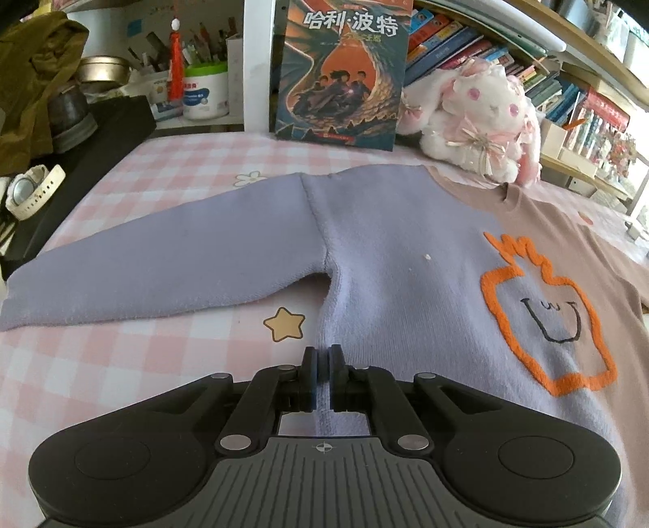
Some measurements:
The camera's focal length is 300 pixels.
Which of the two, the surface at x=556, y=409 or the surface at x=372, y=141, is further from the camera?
The surface at x=372, y=141.
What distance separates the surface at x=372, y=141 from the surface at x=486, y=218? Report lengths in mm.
~181 millimetres.
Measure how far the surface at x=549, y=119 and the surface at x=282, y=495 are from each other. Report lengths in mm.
~720 millimetres.
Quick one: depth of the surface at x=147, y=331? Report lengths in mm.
~170 millimetres.
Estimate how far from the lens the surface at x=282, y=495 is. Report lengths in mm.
~44 millimetres.
